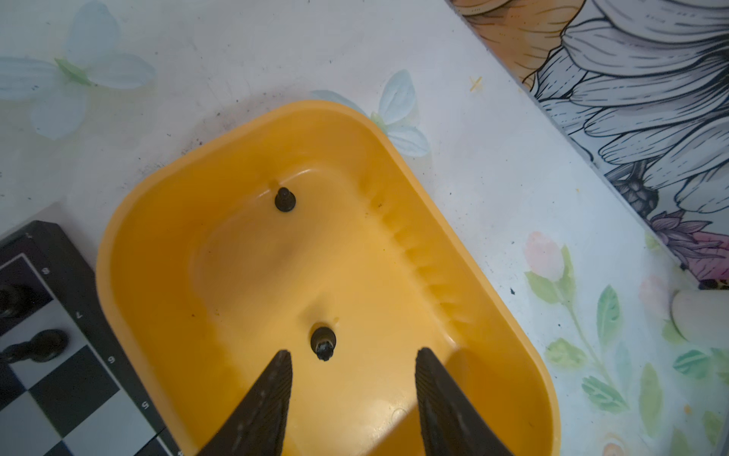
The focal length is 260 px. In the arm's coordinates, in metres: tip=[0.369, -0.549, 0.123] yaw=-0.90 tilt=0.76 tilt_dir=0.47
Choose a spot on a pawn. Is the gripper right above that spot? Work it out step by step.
Pawn: pixel (285, 200)
Going straight down, the gripper lands at: (329, 334)
Offset right in the image ≈ -0.035 m
Offset up in the image ≈ 0.089 m
Image right, in the arm's axes = (cos(yaw), sin(yaw)) = (cos(-0.90), sin(-0.90)) = (0.622, -0.783)
Image up, in the arm's axes = (-sin(yaw), cos(yaw)) = (0.783, 0.622)
Move = offset right × image right + offset up × image up = -0.035 × (0.622, -0.783) + 0.089 × (0.783, 0.622) = (0.048, 0.083) m
New position = tip + move = (0.369, -0.549) + (0.048, 0.083) = (0.417, -0.466) m
Length of the move = √(0.048² + 0.083²) = 0.096 m
Lined up (within 0.02 m)? 0.096 ≥ 0.02, so no
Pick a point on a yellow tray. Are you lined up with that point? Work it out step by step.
Yellow tray: pixel (393, 166)
Going straight down, the gripper lands at: (329, 334)
Offset right in the image ≈ 0.034 m
Offset up in the image ≈ 0.099 m
Image right, in the arm's axes = (cos(yaw), sin(yaw)) = (cos(-0.90), sin(-0.90)) = (0.622, -0.783)
Image up, in the arm's axes = (-sin(yaw), cos(yaw)) = (0.783, 0.622)
Move = offset right × image right + offset up × image up = 0.034 × (0.622, -0.783) + 0.099 × (0.783, 0.622) = (0.099, 0.035) m
New position = tip + move = (0.369, -0.549) + (0.099, 0.035) = (0.468, -0.514) m
Length of the move = √(0.099² + 0.035²) = 0.105 m
Lined up (within 0.02 m)? 0.105 ≥ 0.02, so no
